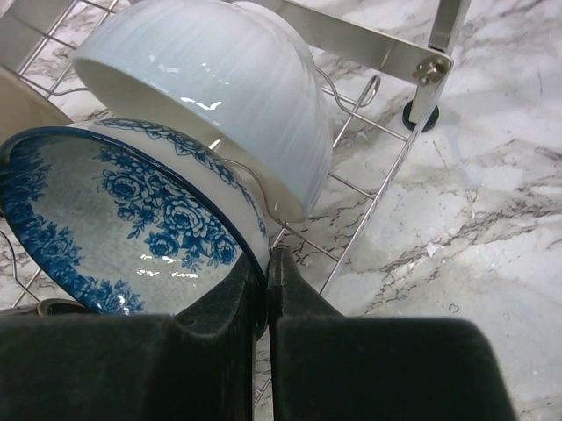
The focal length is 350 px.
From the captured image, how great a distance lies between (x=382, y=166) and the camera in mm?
236

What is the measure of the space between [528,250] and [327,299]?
12.4 cm

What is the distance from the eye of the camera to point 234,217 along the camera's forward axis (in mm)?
112

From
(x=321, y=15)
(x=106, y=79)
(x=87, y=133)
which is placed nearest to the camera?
(x=87, y=133)

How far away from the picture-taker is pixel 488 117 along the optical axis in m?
0.230

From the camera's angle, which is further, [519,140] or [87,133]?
[519,140]

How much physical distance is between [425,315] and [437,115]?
132mm

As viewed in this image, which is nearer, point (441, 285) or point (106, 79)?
point (106, 79)

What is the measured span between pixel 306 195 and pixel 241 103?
42 mm

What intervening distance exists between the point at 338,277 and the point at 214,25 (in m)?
0.161

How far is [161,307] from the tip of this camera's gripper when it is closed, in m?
0.062

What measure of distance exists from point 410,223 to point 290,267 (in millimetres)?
131

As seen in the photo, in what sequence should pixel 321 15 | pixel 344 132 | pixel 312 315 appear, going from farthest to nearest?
pixel 344 132, pixel 321 15, pixel 312 315

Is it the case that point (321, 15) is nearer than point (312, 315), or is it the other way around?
point (312, 315)

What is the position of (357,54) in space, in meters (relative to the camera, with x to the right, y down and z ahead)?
(0.043, -0.089, 0.195)

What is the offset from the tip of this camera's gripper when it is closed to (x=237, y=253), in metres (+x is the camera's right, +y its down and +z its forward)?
(-0.014, 0.001, 0.012)

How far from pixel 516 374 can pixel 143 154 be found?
0.221 metres

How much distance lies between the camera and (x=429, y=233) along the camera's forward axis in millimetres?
218

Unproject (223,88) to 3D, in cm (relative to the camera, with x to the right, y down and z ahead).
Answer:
(-1.8, -3.8, 10.6)

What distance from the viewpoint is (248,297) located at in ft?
0.311

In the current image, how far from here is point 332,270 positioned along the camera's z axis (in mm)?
224

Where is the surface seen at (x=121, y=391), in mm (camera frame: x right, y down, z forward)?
(-14, 16, 30)

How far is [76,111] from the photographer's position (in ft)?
0.986

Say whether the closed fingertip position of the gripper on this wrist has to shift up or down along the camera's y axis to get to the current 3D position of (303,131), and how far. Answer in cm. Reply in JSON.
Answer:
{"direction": "up", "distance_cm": 4.7}

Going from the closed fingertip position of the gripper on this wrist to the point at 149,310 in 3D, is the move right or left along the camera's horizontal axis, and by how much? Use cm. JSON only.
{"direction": "left", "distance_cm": 5.7}

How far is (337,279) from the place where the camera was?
0.222m

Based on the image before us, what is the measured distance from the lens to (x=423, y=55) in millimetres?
170
